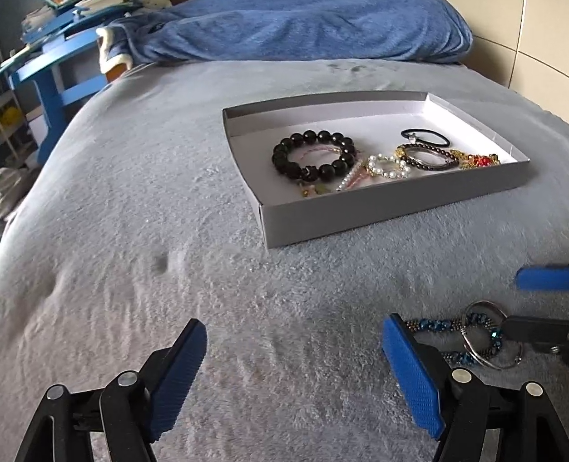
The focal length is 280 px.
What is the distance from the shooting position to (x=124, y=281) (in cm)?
16.7

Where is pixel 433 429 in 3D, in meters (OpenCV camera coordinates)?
(0.041, 0.054, 0.054)

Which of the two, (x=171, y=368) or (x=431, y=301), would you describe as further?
(x=431, y=301)

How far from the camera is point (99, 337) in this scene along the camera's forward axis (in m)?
0.135

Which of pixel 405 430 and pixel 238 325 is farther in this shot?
pixel 238 325

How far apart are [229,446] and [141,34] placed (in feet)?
3.604

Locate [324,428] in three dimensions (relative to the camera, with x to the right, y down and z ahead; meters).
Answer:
(0.017, 0.087, 0.101)

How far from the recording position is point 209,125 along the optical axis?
348 mm

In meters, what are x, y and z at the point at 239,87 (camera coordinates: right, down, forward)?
(-0.087, -0.272, 0.476)

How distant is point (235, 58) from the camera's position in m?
0.789

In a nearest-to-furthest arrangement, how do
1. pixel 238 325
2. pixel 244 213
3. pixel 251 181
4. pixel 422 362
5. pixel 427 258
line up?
pixel 422 362
pixel 238 325
pixel 427 258
pixel 244 213
pixel 251 181

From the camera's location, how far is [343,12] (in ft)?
2.594

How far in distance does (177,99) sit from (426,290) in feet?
1.673

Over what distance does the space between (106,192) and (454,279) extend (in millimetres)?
311

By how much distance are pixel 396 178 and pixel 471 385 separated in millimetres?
201

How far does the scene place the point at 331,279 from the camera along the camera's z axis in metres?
0.163

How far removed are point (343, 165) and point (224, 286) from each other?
0.468 feet

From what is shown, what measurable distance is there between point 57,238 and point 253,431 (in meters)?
0.230

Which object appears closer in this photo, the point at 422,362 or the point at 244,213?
the point at 422,362

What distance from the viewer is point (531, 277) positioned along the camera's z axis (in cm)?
13.2

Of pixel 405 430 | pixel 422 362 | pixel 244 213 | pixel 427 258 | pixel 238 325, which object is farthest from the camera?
pixel 244 213

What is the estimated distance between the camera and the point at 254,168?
0.252 meters

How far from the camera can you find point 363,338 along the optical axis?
0.438 feet
